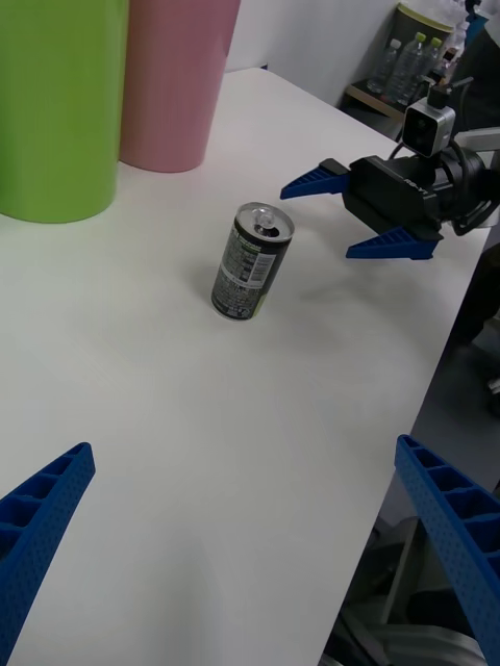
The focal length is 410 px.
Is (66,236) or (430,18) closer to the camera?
(66,236)

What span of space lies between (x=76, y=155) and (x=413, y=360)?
39.4 centimetres

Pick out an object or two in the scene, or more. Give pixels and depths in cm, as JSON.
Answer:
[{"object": "can", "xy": [250, 260], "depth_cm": 34.9}]

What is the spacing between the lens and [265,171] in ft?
2.01

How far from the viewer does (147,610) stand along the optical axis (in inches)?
9.53

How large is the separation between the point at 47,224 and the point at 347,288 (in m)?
0.34

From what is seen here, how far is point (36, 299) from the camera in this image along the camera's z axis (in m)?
0.35

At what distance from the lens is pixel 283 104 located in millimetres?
803

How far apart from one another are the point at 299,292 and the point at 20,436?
11.89 inches

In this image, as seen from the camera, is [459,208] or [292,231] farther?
[459,208]

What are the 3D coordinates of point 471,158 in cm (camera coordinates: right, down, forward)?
(24.7, -19.6, 44.9)

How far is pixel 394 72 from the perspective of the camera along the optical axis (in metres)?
1.38

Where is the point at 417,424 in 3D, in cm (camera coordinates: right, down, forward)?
(58.2, 30.7, 140.7)

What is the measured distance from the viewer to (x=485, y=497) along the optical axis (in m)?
0.12

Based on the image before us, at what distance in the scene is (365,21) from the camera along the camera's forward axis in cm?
119.3

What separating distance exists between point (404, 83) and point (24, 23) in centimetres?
143.4

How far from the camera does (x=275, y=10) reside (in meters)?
0.83

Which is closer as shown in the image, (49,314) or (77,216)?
(49,314)
